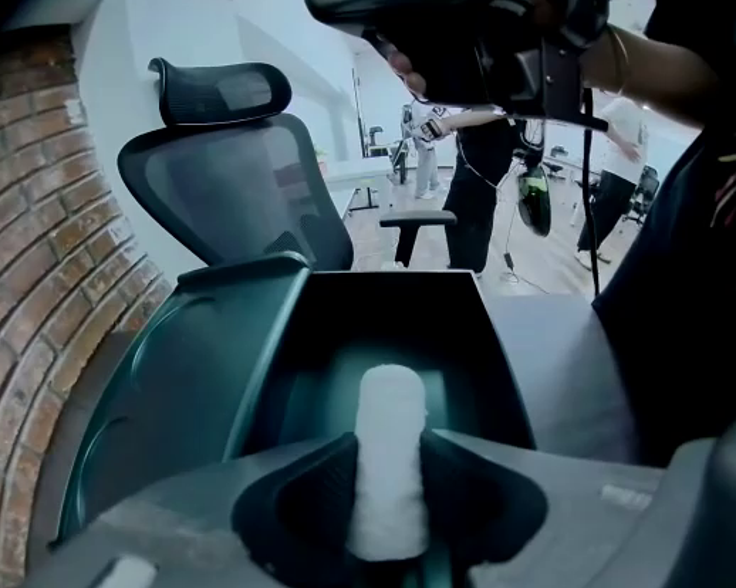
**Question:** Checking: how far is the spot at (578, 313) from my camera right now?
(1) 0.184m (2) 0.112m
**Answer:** (1)

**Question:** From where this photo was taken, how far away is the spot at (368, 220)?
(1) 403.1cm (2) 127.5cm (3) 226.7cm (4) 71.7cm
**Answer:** (3)

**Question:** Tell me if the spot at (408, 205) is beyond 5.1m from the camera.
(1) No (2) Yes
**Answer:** (1)

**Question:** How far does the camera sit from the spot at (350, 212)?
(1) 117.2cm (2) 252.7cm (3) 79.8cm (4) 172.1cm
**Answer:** (2)

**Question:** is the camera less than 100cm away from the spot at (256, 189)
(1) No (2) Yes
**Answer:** (2)

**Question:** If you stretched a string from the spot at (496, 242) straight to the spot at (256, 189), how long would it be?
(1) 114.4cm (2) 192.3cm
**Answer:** (2)

